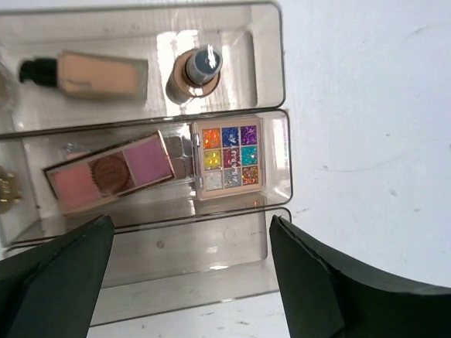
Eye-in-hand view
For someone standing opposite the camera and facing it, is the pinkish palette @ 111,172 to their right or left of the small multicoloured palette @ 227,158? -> Right.
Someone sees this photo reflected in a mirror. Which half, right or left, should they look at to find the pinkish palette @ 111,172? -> Right.
